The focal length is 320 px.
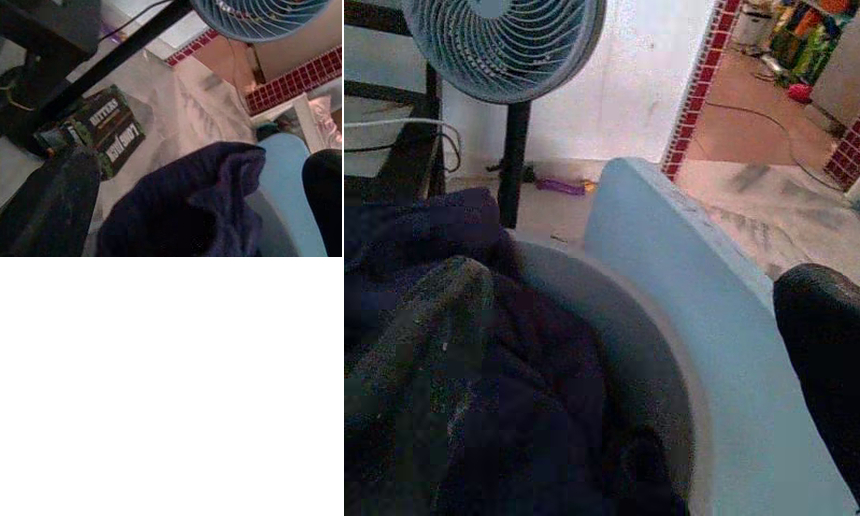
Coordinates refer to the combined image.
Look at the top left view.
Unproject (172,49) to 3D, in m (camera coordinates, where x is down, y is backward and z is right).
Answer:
(-0.387, -1.596, 0.006)

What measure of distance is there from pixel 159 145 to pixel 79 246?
1256 mm

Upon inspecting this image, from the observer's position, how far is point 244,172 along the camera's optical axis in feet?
1.138

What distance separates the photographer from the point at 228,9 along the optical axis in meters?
0.565

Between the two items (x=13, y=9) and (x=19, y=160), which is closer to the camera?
(x=13, y=9)

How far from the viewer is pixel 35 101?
0.628 metres

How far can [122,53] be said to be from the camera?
0.790 m

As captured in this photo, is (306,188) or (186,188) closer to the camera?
(306,188)

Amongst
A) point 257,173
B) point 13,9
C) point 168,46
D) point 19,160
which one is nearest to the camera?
point 257,173

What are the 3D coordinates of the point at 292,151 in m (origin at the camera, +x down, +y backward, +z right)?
(0.039, -0.518, 0.200)

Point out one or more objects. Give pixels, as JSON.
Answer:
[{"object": "dark clothes", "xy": [186, 248]}]

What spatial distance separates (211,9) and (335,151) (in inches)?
20.20

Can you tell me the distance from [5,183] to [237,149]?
67.4 cm

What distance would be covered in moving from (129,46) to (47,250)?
2.451 ft

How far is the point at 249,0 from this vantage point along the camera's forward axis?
1.824 ft

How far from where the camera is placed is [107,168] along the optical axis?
0.873 m

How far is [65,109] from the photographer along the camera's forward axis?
37.55 inches

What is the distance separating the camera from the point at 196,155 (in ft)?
0.926
